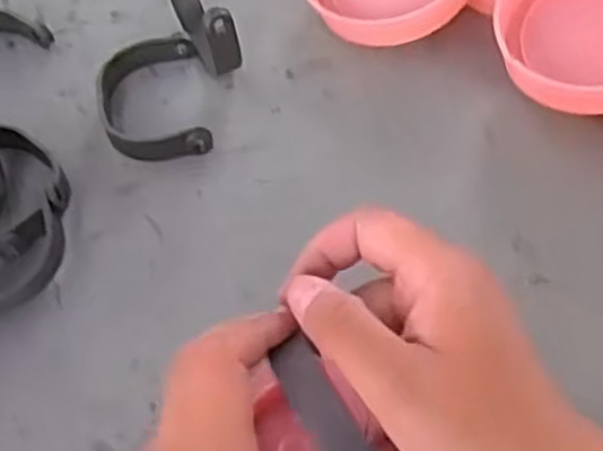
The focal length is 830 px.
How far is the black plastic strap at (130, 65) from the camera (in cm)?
42.1
